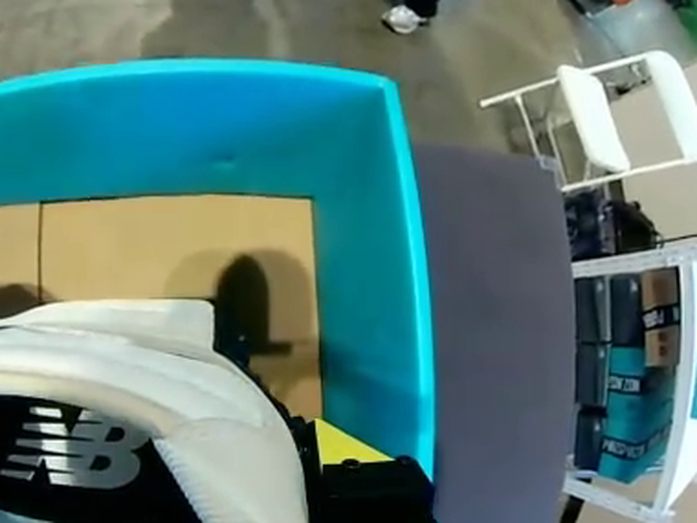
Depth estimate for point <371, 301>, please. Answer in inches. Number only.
8.0

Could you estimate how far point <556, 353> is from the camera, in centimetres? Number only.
39.0

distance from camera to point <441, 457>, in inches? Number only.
12.5

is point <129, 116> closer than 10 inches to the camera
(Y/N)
Y

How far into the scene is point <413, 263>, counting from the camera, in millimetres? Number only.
166

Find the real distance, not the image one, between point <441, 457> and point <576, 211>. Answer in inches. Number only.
50.3

